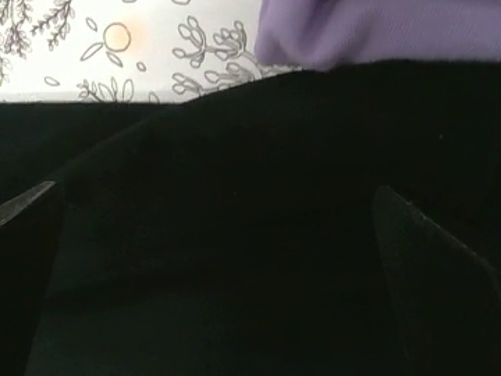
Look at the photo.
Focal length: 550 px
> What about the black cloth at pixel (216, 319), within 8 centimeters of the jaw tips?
Yes.
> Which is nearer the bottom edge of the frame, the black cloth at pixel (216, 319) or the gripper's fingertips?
The black cloth at pixel (216, 319).
